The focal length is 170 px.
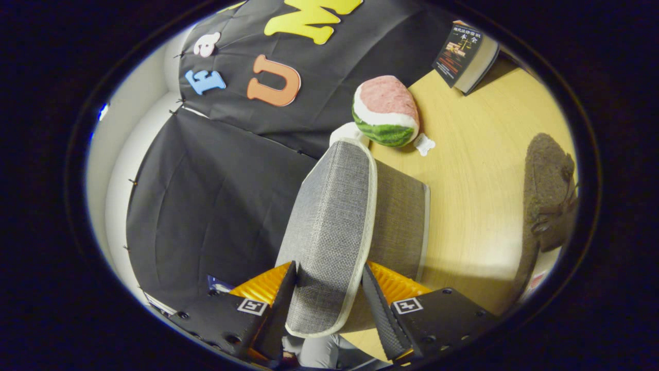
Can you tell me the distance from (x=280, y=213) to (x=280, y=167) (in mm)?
331

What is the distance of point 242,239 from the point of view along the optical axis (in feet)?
3.07

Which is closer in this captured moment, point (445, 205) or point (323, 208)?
point (323, 208)

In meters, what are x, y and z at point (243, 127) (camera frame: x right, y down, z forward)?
(-0.628, -0.486, 0.944)

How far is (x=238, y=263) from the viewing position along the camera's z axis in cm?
90.4

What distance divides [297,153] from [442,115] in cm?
89.6

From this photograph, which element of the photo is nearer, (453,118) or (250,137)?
(453,118)

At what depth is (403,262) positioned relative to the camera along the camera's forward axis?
18.2cm

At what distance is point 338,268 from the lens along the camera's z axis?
116mm

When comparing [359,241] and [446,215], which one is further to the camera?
[446,215]

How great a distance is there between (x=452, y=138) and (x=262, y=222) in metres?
1.07

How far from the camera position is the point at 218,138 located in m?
0.88

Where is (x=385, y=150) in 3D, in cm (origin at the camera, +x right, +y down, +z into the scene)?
(14.9, -12.8, 45.6)

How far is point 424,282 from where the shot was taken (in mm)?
177

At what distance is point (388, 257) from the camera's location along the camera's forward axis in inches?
6.85

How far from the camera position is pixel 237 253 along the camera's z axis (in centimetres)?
91.1

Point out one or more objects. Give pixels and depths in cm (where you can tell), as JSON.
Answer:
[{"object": "wooden table", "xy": [473, 169], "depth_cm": 18.3}, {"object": "dark fuzzy shoe", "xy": [548, 191]}, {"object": "black cloth wall", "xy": [216, 206], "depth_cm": 88.3}, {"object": "book", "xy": [463, 54]}, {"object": "white tag", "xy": [425, 144], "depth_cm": 30.7}, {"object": "watermelon-slice plush", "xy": [385, 111], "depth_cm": 29.2}]

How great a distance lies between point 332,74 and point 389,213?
2.183ft
